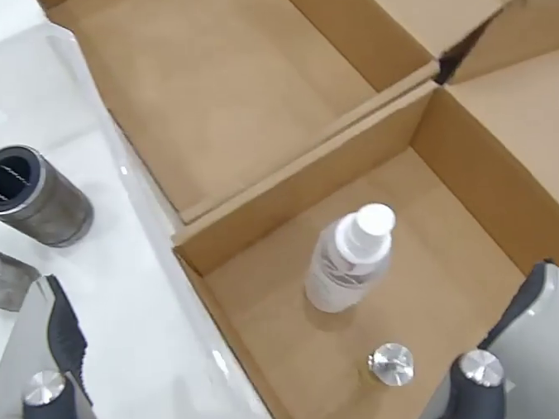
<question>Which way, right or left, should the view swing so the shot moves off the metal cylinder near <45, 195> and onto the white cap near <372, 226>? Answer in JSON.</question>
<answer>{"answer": "right"}</answer>
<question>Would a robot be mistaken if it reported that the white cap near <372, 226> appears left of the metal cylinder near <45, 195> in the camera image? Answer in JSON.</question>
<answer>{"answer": "yes"}</answer>
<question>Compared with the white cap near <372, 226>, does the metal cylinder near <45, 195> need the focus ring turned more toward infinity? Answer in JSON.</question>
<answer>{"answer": "yes"}</answer>
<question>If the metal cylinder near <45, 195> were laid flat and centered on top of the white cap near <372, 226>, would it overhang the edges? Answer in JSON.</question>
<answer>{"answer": "yes"}</answer>
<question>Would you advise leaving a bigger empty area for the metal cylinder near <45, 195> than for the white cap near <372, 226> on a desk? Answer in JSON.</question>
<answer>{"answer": "yes"}</answer>
